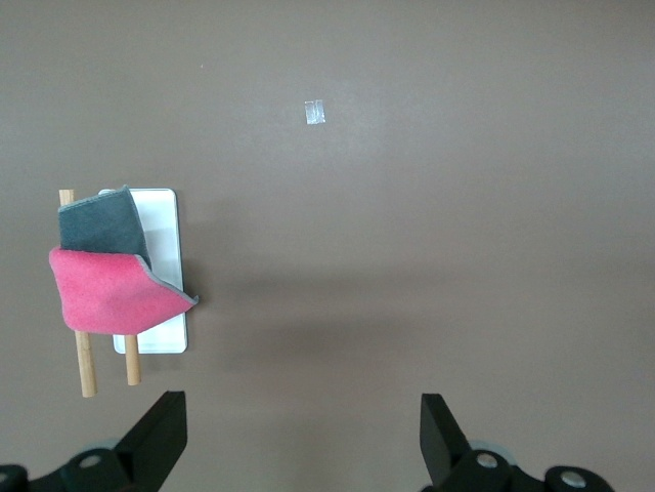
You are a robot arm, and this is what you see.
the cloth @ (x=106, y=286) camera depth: 43.3 cm.
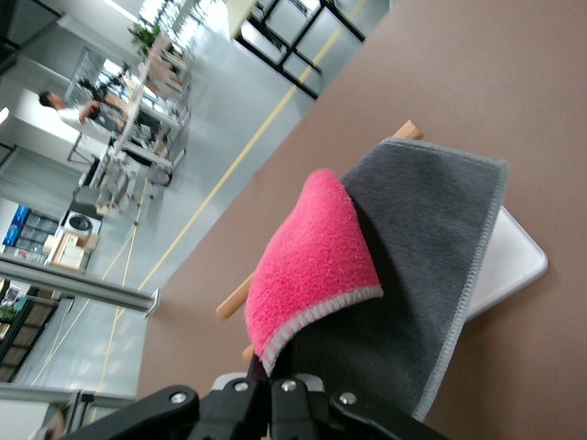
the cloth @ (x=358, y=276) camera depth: 15.5 cm.
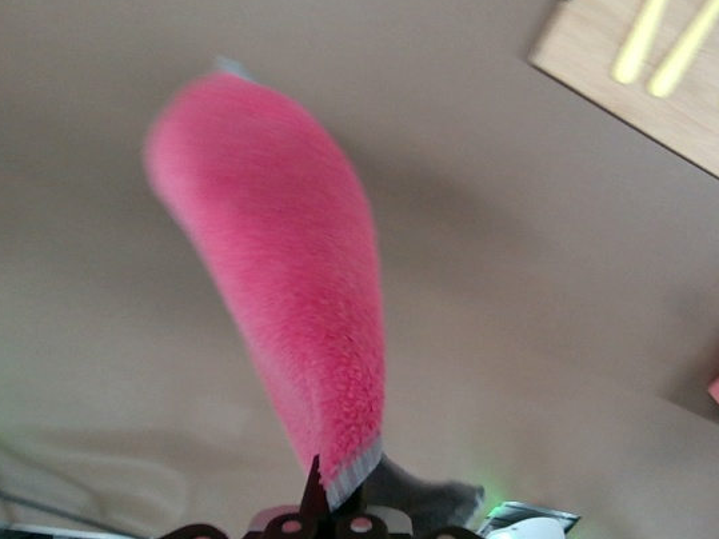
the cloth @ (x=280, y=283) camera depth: 16.0 cm.
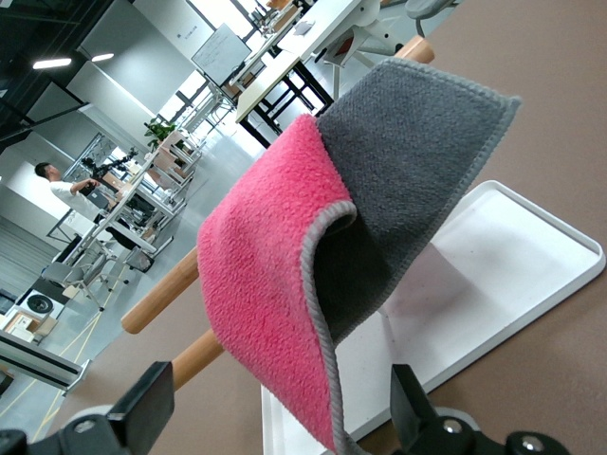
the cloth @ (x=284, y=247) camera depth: 14.2 cm.
